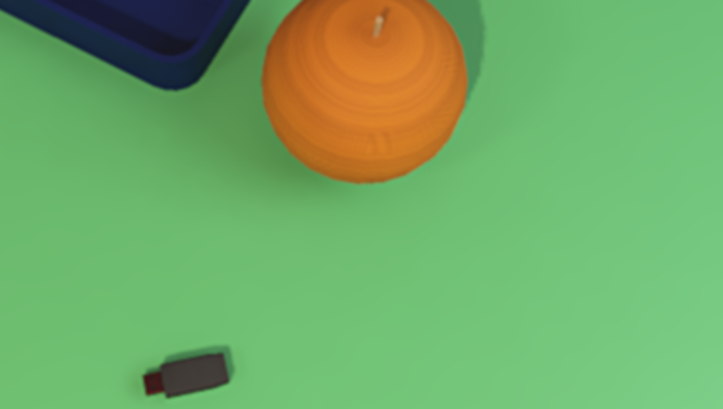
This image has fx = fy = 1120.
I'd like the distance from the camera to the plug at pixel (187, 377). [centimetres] about 41.2 centimeters
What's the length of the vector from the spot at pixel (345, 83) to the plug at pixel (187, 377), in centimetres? about 12.3 centimeters
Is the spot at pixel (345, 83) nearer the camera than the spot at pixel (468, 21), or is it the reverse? the spot at pixel (345, 83)
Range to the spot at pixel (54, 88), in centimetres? about 45.6 centimeters
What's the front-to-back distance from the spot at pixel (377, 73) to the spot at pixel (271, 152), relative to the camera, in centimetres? about 6.2 centimeters
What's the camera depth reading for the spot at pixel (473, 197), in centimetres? about 46.1 centimeters
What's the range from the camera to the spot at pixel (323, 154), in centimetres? about 41.1 centimeters
